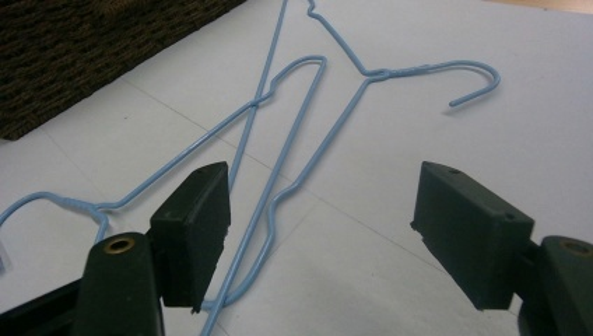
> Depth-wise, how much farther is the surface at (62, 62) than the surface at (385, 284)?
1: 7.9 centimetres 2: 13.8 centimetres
2
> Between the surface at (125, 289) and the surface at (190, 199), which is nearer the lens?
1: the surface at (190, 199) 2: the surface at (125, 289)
2
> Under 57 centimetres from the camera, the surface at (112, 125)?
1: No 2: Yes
2
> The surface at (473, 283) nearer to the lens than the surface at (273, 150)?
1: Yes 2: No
1
